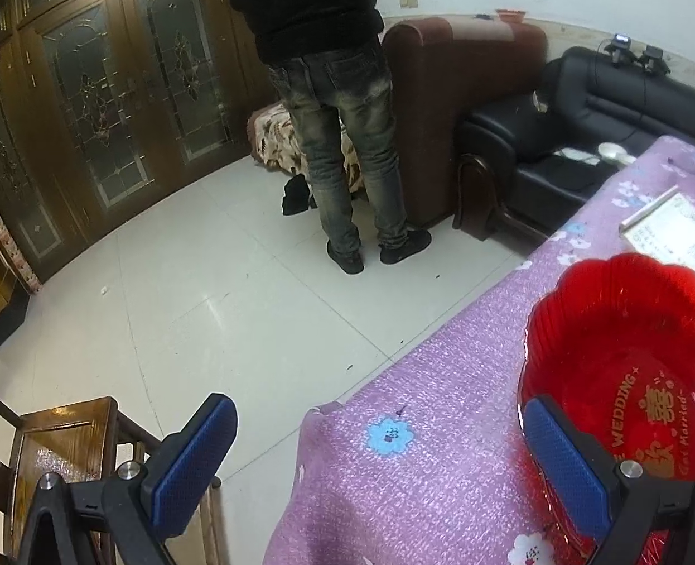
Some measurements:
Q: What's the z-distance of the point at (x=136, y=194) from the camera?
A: 2.254 metres
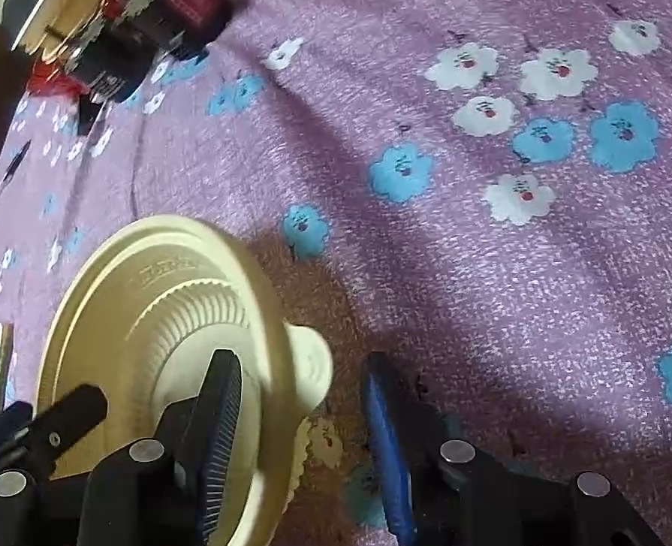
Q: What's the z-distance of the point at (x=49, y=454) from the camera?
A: 0.128 metres
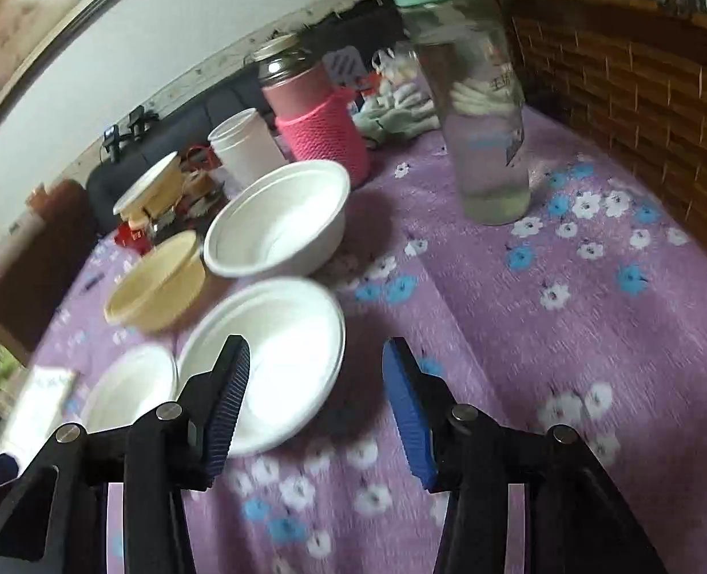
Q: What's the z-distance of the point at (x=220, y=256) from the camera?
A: 0.316 metres
